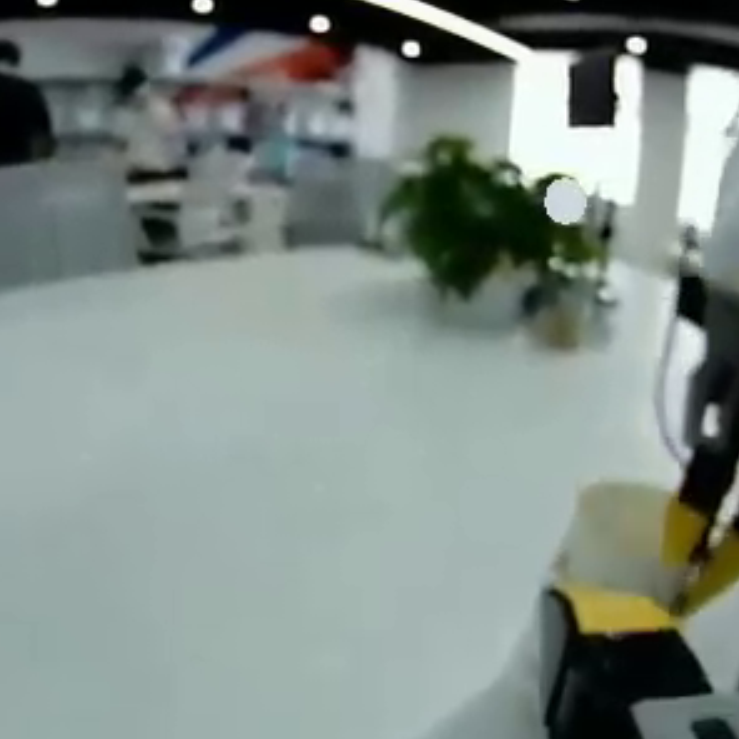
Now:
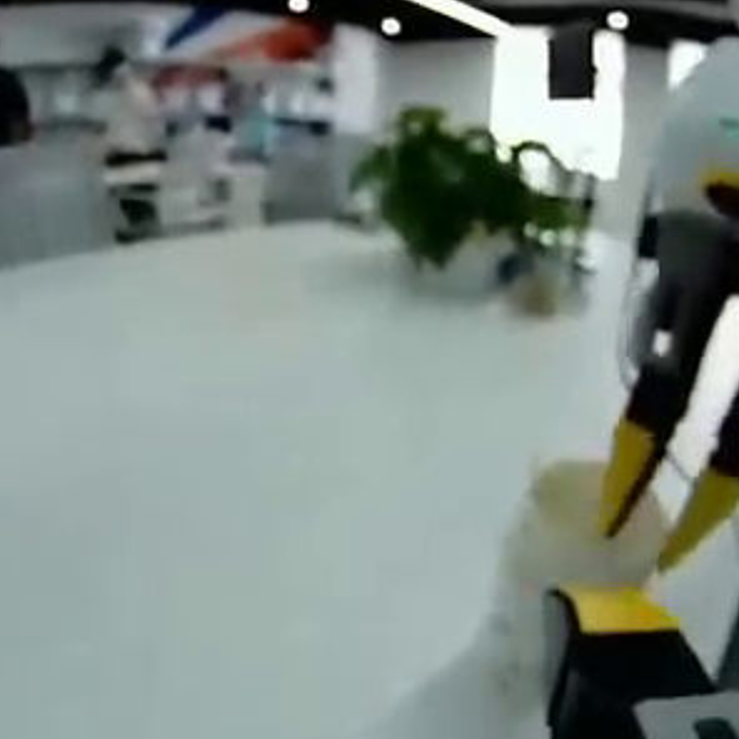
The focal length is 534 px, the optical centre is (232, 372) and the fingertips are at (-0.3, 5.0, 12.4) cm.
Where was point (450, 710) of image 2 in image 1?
out of view
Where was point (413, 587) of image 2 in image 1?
[443, 623]
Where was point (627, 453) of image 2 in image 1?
[680, 531]
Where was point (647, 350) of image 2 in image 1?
[699, 428]
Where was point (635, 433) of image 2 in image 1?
[687, 512]
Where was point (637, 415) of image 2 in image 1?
[690, 494]
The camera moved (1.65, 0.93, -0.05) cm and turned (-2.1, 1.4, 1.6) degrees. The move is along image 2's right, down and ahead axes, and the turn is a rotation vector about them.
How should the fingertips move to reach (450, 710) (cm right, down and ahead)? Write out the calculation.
Match in image 1: out of view, so can't triangulate
Depth: about 21.4 cm
Right of the camera: about 11.1 cm
Down from the camera: about 17.1 cm
Offset = (right, down, depth) - fingertips = (11.1, 17.1, 21.4) - (-0.3, 5.0, 12.4) = (11.4, 12.1, 9.0) cm
Would closing now pinch that exact spot? no
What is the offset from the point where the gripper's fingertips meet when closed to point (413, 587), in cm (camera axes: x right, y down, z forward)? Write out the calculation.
Match in image 1: (443, 623)
Lens distortion: too large to triangulate
Depth: about 29.3 cm
Right of the camera: about 11.0 cm
Down from the camera: about 13.1 cm
Offset = (right, down, depth) - fingertips = (11.0, 13.1, 29.3) - (-0.3, 5.0, 12.4) = (11.3, 8.1, 16.9) cm
Would closing now pinch that exact spot? no
